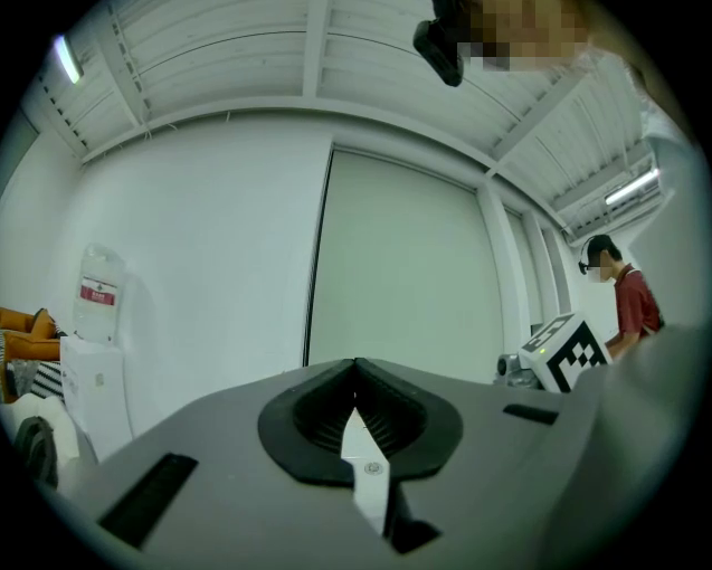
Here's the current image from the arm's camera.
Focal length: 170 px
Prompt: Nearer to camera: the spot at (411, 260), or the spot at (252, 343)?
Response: the spot at (252, 343)

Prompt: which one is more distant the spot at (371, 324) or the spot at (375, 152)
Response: the spot at (375, 152)

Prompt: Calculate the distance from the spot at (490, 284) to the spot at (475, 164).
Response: 1296 mm

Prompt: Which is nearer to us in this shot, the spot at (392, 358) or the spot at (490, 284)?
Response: the spot at (392, 358)

